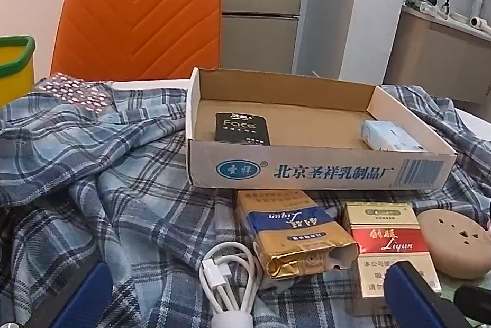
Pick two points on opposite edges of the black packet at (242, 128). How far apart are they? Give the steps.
Real size ≈ 4.7 cm
Edge pixels: (215, 127), (267, 130)
Apparent size = √((267 − 215)² + (130 − 127)²) = 52 px
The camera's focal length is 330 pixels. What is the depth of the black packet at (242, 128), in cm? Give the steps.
Distance from the camera = focal length × real size / apparent size = 330 × 4.7 / 52 = 29.8 cm
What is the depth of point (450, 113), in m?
0.42
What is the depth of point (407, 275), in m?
0.09
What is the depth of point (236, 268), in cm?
20.0
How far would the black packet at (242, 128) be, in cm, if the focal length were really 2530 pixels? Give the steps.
Distance from the camera = focal length × real size / apparent size = 2530 × 4.7 / 52 = 228.7 cm
